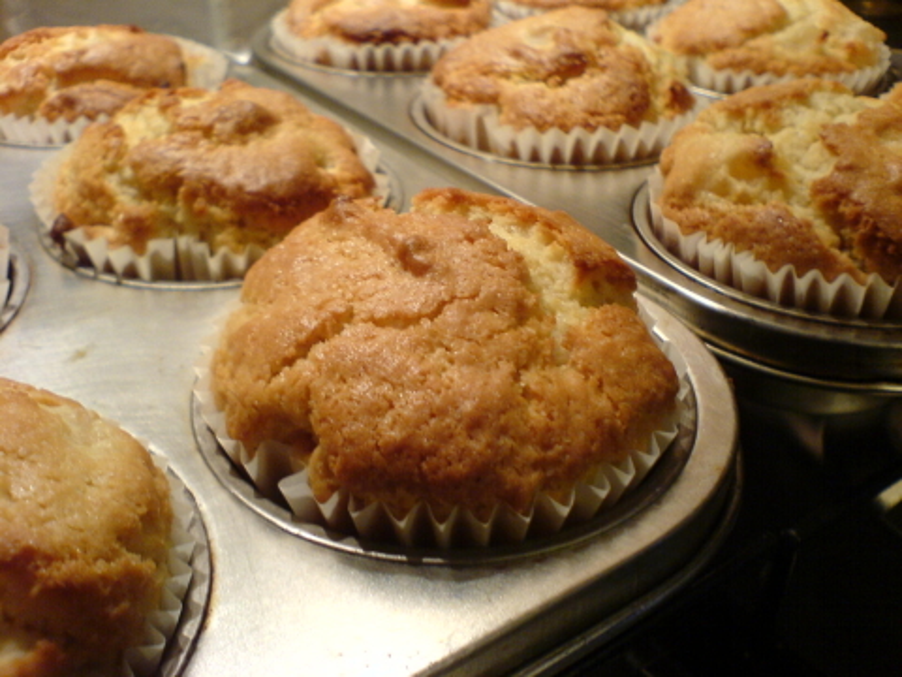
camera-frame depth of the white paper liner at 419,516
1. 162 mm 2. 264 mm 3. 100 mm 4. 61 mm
1

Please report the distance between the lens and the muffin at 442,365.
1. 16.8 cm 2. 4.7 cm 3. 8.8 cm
1

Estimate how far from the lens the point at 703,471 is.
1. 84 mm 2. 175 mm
2

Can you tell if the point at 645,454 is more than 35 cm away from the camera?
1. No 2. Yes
1

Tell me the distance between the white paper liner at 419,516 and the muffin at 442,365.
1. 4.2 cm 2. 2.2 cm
2

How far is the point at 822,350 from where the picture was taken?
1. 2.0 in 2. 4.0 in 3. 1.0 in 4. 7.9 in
4

